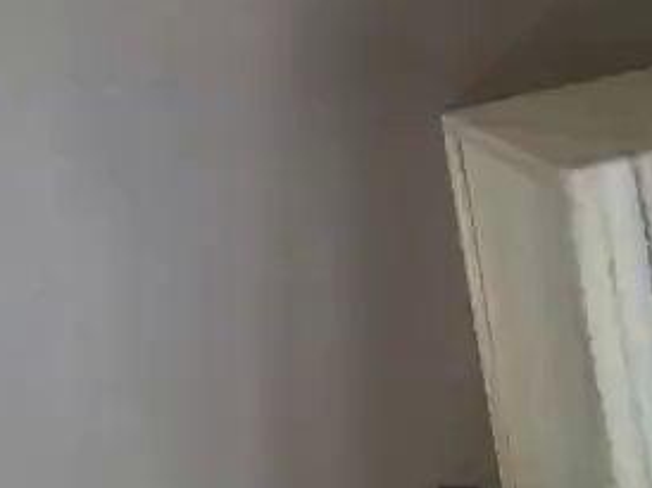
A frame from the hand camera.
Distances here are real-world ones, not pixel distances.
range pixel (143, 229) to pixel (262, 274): 3.2 inches.
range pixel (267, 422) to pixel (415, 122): 8.6 inches.
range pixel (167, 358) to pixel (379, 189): 6.9 inches.
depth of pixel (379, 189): 23.2 inches.
